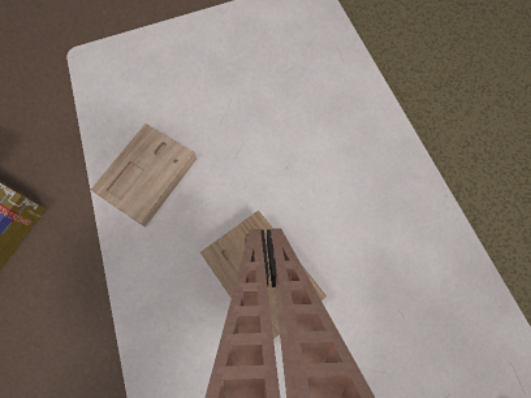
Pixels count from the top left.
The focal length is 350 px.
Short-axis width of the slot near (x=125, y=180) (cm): 2 cm
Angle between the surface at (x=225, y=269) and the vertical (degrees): 90 deg
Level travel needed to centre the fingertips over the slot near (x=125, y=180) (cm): 16 cm
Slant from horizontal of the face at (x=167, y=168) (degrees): 1 deg
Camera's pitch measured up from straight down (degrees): 19 deg
